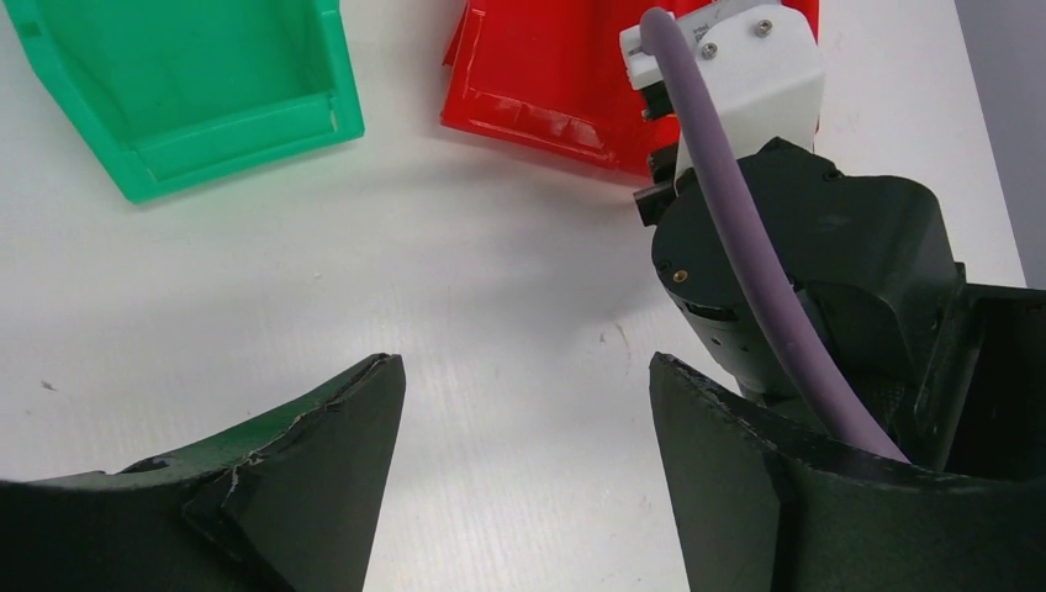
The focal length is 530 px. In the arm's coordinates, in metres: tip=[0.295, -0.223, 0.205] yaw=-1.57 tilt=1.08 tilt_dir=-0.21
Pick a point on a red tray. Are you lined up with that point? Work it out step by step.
Red tray: pixel (524, 111)
Where the gripper would land if lowered straight down: (408, 378)
Gap right in the image ≈ 0.055 m
Gap up in the image ≈ 0.159 m
Image right, in the arm's axes = (cos(yaw), sin(yaw)) = (cos(-1.57), sin(-1.57)) = (0.001, -1.000)
Image up, in the arm's axes = (-sin(yaw), cos(yaw)) = (1.000, 0.001)
Move = gap right × image right + gap up × image up = 0.055 × (0.001, -1.000) + 0.159 × (1.000, 0.001) = (0.159, -0.055) m
New position = tip + move = (0.295, -0.223) + (0.159, -0.055) = (0.454, -0.278) m
Distance to move = √(0.159² + (-0.055)²) = 0.168 m
Lined up (within 0.02 m)? 0.168 ≥ 0.02, so no
